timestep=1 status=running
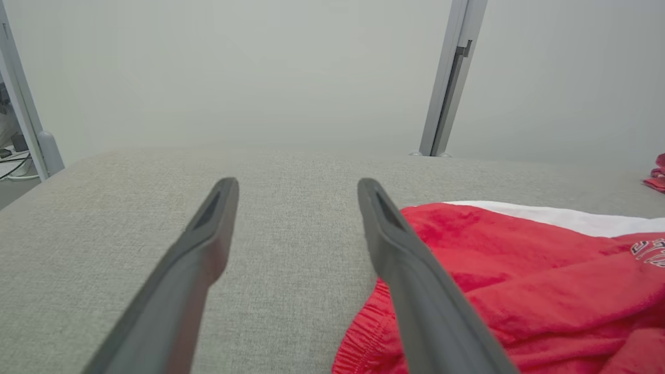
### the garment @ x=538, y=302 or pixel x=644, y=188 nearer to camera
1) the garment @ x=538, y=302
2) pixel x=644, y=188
1

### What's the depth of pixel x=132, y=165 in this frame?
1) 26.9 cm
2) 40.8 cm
2

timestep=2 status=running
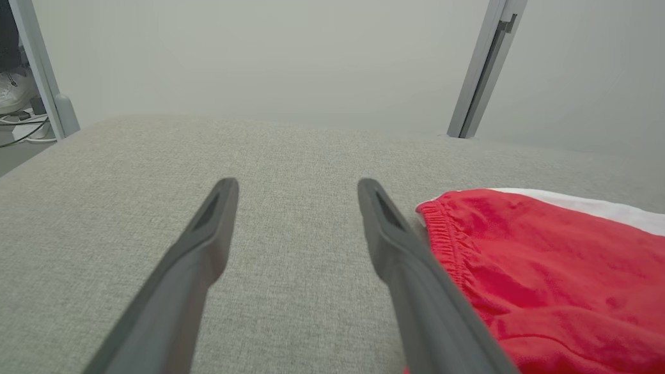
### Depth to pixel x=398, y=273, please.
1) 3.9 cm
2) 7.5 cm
2

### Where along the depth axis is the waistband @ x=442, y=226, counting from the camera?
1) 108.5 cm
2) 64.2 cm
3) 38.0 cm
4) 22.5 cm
4

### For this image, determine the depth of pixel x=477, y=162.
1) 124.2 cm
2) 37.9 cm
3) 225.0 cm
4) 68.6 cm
2

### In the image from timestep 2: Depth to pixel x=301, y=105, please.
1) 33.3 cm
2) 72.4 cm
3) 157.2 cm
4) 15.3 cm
2

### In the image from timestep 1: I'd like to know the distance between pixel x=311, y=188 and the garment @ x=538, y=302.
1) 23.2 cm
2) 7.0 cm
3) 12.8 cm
1

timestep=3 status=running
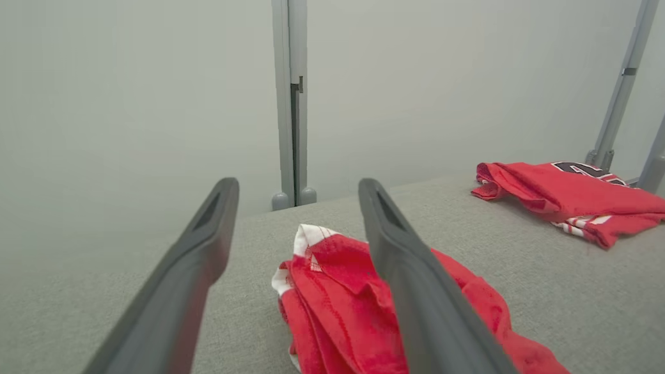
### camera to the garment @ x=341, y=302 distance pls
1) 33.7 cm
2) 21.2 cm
2

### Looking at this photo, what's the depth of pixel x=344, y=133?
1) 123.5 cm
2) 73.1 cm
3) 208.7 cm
2

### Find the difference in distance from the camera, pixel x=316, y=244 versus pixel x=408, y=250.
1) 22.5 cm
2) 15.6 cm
2

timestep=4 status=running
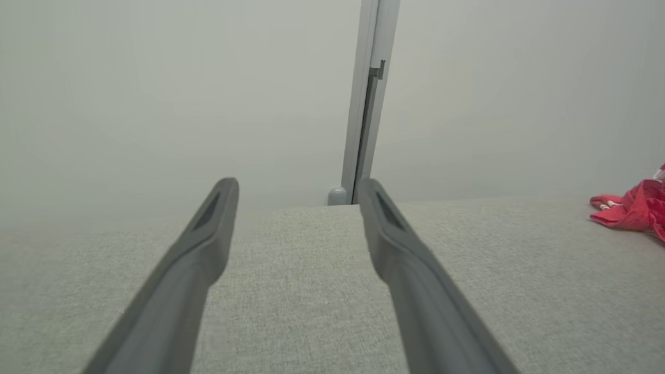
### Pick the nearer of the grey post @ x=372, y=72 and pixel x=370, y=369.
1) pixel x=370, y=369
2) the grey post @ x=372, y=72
1

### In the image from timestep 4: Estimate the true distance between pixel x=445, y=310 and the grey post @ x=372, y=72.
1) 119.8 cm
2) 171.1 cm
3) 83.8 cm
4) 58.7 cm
4

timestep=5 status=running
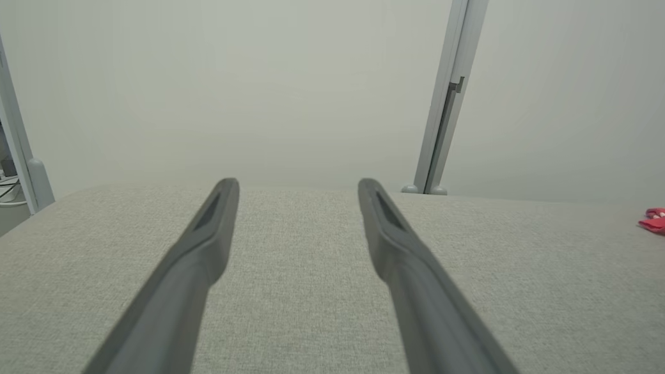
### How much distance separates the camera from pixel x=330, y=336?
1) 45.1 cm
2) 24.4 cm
2

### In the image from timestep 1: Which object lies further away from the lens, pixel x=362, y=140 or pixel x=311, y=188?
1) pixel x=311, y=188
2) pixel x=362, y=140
2

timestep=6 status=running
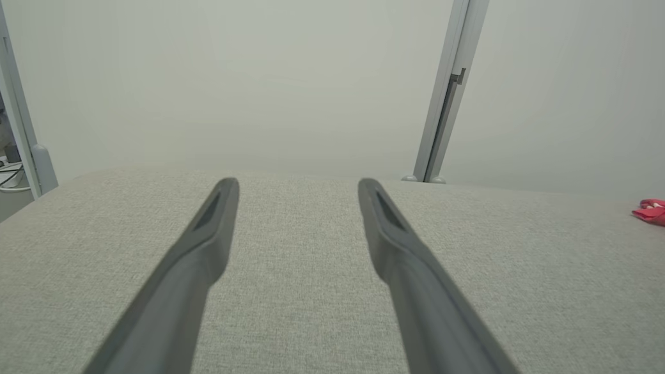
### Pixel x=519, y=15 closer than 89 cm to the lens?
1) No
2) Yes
2

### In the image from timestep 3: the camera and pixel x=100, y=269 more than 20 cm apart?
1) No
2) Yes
2

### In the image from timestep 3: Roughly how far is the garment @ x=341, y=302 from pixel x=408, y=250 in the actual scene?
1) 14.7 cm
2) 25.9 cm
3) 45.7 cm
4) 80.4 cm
1

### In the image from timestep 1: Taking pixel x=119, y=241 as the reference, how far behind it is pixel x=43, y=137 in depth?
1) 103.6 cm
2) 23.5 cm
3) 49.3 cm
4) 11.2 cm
3

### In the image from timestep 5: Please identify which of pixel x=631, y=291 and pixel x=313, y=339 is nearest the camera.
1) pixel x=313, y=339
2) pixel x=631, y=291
1

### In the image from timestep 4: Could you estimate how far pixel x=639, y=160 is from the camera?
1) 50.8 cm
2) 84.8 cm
2

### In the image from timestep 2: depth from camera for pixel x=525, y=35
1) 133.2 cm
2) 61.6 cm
2

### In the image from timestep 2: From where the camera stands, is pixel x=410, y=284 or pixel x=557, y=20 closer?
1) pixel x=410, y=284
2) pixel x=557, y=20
1

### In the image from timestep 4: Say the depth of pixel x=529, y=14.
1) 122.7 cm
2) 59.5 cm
2

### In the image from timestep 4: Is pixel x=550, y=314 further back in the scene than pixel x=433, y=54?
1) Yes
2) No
2

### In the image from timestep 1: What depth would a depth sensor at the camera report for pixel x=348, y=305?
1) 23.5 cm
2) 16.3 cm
1

